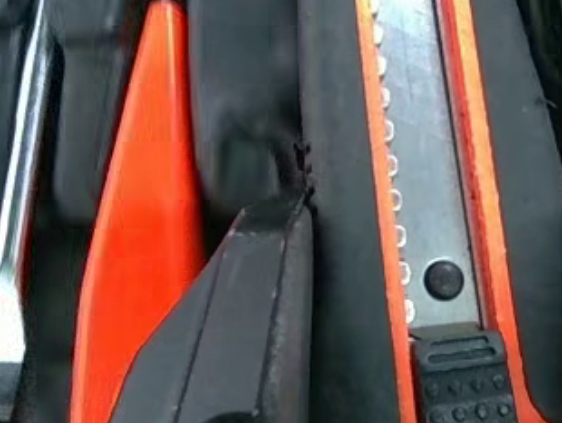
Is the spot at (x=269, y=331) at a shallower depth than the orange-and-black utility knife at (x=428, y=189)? Yes.
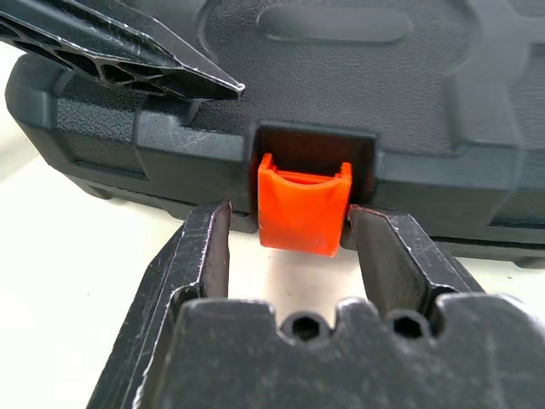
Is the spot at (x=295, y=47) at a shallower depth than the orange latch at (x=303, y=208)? No.
